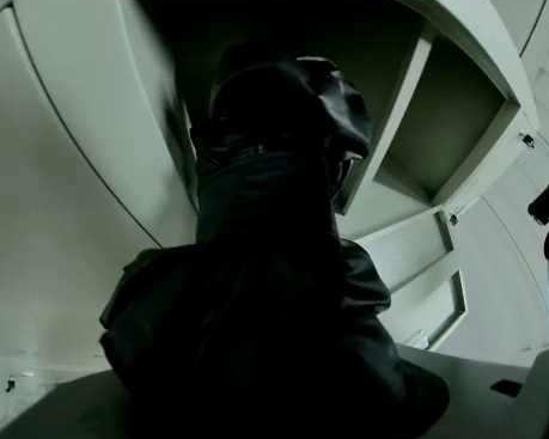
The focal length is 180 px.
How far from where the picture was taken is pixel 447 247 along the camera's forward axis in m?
0.277

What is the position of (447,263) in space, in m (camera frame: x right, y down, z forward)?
(0.342, 0.074, 0.259)

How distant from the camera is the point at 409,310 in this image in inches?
9.03

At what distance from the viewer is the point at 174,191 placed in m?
0.084

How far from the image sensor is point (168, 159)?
0.231 ft

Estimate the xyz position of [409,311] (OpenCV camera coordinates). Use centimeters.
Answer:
(22.7, 14.8, 22.9)

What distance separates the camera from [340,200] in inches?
11.16

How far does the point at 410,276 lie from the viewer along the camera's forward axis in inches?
9.61

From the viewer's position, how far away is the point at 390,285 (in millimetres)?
234

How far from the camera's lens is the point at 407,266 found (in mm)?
250

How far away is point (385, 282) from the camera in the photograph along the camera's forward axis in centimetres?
23.4

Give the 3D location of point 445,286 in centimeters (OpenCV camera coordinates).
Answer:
(34.5, 12.1, 25.6)
